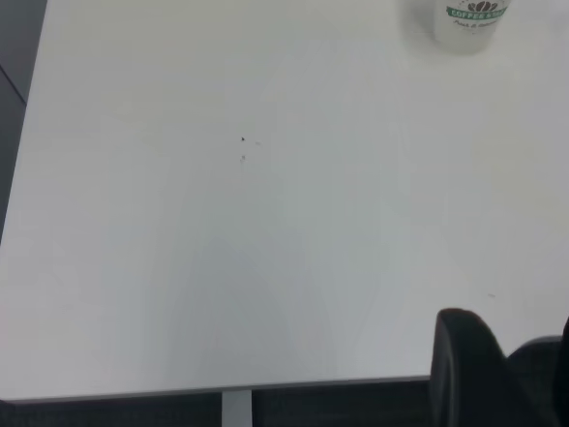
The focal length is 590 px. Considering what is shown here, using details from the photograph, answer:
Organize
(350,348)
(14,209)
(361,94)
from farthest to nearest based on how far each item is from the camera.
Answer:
1. (361,94)
2. (14,209)
3. (350,348)

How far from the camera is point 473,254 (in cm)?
50.7

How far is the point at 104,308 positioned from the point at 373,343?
0.226 metres

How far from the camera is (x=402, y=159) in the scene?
554 millimetres

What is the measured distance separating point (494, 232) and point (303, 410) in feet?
2.652

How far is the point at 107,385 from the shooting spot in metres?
0.476

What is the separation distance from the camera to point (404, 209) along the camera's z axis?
53.0 cm

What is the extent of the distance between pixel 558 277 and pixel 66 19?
0.561m

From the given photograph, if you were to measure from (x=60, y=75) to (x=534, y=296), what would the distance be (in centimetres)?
50.5

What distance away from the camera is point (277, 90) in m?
0.599

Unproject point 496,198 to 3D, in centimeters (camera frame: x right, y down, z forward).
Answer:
(19.0, -1.3, 53.0)

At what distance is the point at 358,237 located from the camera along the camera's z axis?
1.707 ft

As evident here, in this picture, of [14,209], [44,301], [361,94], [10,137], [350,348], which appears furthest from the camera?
[10,137]

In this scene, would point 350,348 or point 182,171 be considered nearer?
point 350,348

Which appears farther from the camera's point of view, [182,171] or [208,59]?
[208,59]

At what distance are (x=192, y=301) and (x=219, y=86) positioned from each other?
0.229m

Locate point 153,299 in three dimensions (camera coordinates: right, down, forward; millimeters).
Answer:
(-111, 73, 506)

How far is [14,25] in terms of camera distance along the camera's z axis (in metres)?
0.907

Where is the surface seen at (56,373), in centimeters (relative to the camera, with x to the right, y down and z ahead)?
(-18.3, 12.9, 48.3)

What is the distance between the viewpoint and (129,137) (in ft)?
1.912

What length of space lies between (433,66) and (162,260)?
1.082 ft

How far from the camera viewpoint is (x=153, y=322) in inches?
19.56

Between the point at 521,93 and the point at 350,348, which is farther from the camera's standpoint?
the point at 521,93
